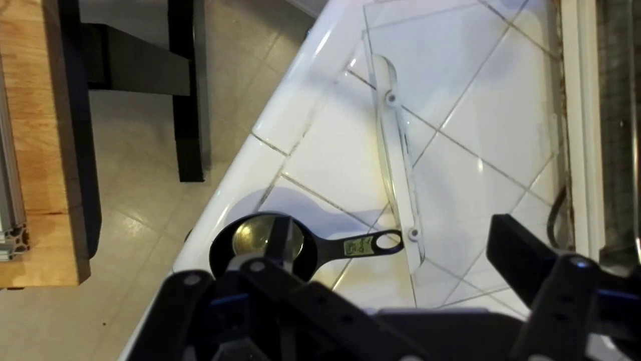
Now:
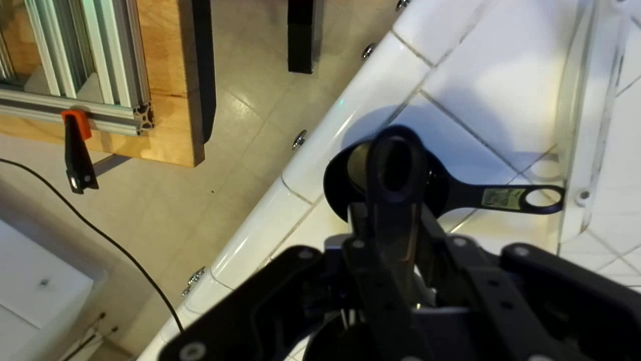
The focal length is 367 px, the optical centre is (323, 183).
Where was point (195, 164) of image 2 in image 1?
[79, 282]
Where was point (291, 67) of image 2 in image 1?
[183, 178]
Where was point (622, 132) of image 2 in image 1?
[428, 184]
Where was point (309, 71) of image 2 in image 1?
[201, 179]
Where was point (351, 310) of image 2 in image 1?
on the gripper
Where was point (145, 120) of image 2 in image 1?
[19, 243]
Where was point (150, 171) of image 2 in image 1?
[21, 314]
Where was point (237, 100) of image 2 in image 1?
[127, 217]
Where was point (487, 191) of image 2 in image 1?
[345, 243]
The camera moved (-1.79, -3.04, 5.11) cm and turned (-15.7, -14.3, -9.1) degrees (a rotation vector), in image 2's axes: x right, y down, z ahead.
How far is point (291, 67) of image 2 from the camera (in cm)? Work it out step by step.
In image 1: (183, 178)
Lens distortion: small
Corrected for the turn = (183, 178) rotated by (15.7, 14.3, 9.1) degrees = (287, 63)
Parallax in x = 287 - 291 = -4 px, too small to triangulate
Depth ~ 113.2 cm
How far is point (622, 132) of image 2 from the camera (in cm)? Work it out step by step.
In image 1: (428, 184)
Lens distortion: small
Corrected for the turn = (428, 184) rotated by (15.7, 14.3, 9.1) degrees = (550, 103)
Parallax in x = 550 - 622 = -72 px
Pixels from centre = 550 - 323 = 227 px
Depth = (focal length * move right - pixels from centre * move ahead) / parallax = (367 * (-1.79) - 227 * 5.11) / (-72) = (-656.93 - 1159.97) / (-72) = -1816.9 / (-72) = 25.2 cm
